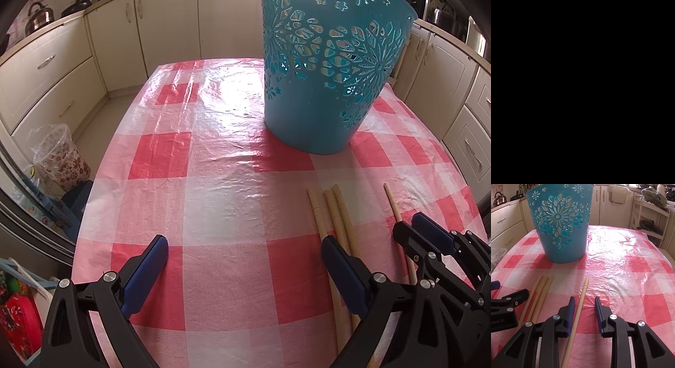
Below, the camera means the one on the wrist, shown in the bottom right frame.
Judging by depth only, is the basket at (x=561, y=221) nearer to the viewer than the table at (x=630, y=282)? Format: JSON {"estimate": true}
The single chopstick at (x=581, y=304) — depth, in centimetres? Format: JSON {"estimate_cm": 12.5}
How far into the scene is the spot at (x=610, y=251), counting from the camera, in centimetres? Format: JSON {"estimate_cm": 21.7}
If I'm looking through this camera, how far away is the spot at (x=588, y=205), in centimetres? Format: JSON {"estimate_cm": 12.3}
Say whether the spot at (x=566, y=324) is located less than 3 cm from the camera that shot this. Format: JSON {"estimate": false}
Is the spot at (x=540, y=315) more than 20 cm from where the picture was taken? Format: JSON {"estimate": false}
